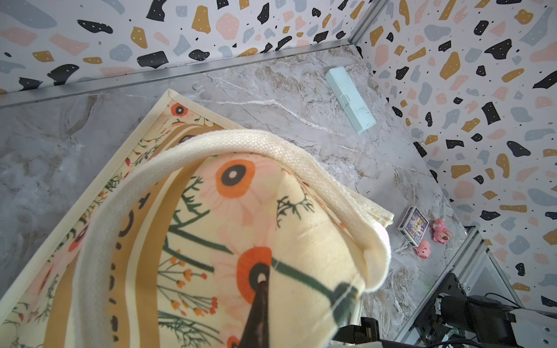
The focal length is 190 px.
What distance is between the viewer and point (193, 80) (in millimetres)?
429

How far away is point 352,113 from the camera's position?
1.830 feet

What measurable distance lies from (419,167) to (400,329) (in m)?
0.441

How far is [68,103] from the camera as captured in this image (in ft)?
1.102

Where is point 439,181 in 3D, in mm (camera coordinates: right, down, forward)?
(593, 1, 702)

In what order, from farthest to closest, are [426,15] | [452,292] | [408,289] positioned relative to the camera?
1. [426,15]
2. [452,292]
3. [408,289]

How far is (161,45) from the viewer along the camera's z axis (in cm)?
38.7

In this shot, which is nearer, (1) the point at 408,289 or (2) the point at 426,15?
(1) the point at 408,289

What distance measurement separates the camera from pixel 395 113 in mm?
663

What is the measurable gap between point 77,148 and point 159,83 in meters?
0.181

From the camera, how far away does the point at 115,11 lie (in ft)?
1.007

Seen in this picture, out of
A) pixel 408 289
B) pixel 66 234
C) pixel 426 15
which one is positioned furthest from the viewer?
pixel 426 15

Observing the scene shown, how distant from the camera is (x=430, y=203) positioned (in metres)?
0.603

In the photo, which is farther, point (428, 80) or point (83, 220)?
point (428, 80)

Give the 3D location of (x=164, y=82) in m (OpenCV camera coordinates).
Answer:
(-0.230, -0.194, 0.405)

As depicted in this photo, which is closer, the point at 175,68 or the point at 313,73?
the point at 175,68

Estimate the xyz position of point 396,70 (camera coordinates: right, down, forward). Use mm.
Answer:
(420, -361, 673)

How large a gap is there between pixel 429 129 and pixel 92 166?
2.990ft

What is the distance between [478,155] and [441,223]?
0.240 m

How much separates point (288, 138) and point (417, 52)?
1.707 ft

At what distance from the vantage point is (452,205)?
0.695 metres

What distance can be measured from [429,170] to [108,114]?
0.943 m

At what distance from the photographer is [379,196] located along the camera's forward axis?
536mm
